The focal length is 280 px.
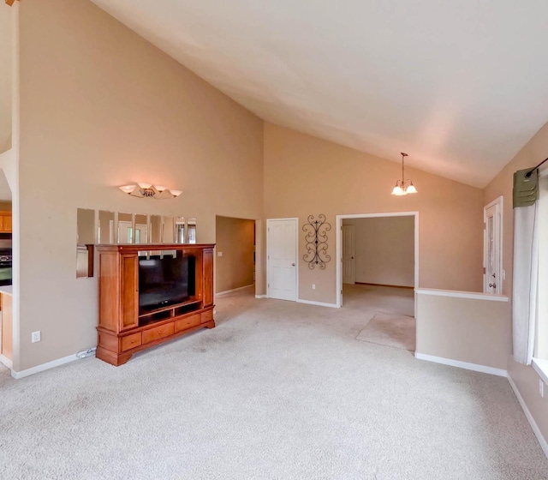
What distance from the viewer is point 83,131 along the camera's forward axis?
352 centimetres

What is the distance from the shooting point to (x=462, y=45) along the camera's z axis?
1.46 m

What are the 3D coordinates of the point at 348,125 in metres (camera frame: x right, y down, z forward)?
(1.06, -1.62, 3.95)

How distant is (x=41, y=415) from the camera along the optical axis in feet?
7.71

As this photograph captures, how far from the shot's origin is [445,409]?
95.1 inches

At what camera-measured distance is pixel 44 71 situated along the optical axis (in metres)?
3.17

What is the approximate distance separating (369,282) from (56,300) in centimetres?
820

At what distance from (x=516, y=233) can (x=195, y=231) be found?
4467mm

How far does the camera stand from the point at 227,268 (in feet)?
24.7

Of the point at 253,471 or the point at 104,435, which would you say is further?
the point at 104,435

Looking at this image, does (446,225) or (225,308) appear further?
(225,308)

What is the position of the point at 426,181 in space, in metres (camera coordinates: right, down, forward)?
(2.85, -1.09, 5.19)

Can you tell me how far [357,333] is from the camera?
14.4 feet

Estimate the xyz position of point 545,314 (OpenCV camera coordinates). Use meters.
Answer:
(2.17, 0.59, 2.23)

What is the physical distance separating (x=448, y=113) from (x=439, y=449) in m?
2.57

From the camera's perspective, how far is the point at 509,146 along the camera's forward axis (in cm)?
262

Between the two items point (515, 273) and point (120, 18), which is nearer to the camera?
point (515, 273)

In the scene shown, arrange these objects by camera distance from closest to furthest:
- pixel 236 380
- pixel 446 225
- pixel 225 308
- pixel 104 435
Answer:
pixel 104 435, pixel 236 380, pixel 446 225, pixel 225 308

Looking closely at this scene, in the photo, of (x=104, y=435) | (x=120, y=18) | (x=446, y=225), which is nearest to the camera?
(x=104, y=435)

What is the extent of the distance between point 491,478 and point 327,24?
3.04 m

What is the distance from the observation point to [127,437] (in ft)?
6.79

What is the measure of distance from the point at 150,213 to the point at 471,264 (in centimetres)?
547

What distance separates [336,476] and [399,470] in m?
0.42
